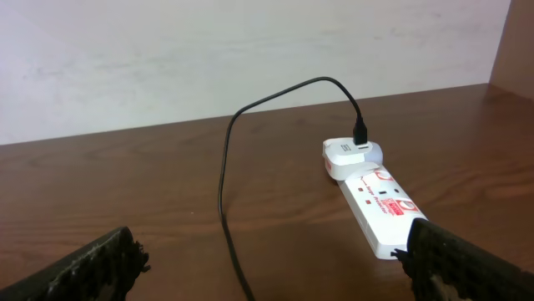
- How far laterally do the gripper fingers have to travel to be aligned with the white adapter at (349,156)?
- Right by 10.4 centimeters.
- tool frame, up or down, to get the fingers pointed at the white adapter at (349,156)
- Down.
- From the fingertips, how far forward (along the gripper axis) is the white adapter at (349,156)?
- 23.2 centimeters.
